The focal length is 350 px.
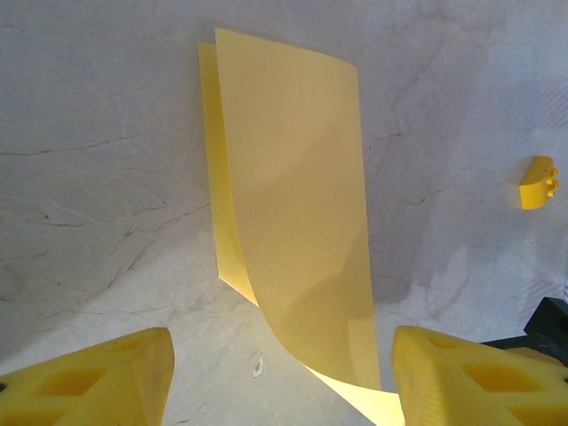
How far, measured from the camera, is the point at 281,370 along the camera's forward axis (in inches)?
6.84

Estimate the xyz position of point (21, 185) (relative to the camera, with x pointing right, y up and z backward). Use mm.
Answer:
(-76, 8, -101)

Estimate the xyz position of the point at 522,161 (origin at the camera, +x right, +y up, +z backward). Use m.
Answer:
(0.262, 0.056, -0.372)

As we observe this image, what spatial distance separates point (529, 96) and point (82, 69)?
0.427 m

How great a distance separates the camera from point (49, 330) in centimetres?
10.9

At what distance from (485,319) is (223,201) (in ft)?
1.052

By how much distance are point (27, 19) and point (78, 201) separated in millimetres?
54

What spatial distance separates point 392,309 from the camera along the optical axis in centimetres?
23.3

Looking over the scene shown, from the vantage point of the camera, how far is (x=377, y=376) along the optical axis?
0.729ft

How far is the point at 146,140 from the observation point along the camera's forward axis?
123mm

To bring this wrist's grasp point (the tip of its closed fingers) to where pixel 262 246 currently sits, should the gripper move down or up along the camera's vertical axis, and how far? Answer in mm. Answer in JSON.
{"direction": "up", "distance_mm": 21}

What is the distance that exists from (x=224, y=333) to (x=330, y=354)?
0.073 m

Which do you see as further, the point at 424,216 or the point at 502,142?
the point at 502,142

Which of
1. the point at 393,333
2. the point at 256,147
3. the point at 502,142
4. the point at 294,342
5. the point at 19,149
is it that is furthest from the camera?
the point at 502,142

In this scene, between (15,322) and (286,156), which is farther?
(286,156)

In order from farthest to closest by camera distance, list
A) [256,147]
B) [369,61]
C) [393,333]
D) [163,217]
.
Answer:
[393,333], [369,61], [256,147], [163,217]

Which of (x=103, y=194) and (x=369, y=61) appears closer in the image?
(x=103, y=194)

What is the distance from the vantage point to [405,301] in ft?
0.796

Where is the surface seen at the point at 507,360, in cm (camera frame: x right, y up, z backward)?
(4.7, -3.0, -7.0)

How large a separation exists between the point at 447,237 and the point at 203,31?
234 millimetres

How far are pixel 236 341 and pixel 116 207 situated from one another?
0.257ft

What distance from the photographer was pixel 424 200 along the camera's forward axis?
0.248 m

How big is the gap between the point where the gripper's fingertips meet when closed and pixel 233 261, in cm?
6.2

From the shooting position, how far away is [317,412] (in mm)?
194

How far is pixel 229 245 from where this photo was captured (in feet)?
0.485

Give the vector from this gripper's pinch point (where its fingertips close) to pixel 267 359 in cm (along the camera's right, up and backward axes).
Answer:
(-0.6, -3.5, -7.5)

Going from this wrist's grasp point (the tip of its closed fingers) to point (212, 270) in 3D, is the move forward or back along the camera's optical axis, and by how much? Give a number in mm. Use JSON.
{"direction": "forward", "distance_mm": 51}
